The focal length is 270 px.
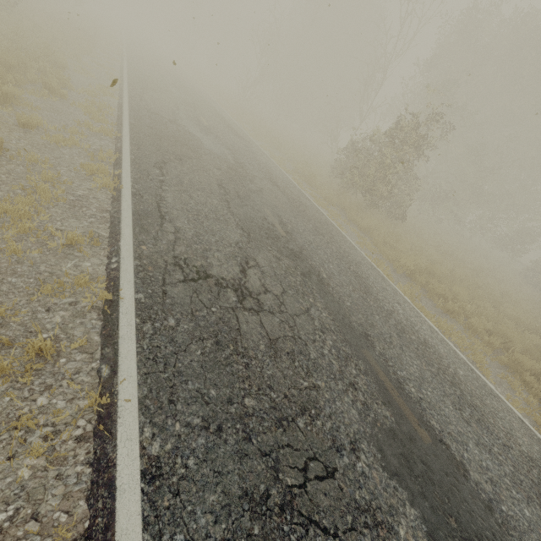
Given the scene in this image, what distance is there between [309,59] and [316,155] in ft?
60.0

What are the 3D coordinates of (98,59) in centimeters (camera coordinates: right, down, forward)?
(-994, -1218, 1562)

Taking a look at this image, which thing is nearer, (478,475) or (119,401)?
(119,401)

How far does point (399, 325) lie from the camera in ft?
20.0

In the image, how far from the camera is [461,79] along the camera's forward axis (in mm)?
19234

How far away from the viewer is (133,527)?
1943 mm

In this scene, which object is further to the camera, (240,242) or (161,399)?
(240,242)

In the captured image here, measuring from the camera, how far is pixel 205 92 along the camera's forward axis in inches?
1022

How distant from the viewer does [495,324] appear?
9.51 meters

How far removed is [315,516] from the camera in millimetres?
2439

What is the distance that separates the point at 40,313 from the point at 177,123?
34.7ft

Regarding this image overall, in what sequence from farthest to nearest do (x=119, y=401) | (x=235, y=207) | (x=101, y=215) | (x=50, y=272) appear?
(x=235, y=207) → (x=101, y=215) → (x=50, y=272) → (x=119, y=401)

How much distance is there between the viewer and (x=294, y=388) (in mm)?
3416

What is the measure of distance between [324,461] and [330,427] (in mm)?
415

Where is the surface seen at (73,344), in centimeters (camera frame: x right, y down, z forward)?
(-201, 75, 275)

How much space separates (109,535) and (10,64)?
11491mm

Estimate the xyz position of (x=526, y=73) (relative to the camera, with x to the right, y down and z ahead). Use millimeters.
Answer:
(17813, -13691, 18844)

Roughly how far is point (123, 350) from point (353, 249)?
767cm

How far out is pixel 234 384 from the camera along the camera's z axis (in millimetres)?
3121

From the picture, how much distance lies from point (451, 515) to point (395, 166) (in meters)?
13.2

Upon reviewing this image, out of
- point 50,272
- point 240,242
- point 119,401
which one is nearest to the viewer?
point 119,401

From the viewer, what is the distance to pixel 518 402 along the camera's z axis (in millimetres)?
6125

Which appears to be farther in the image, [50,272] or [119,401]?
[50,272]
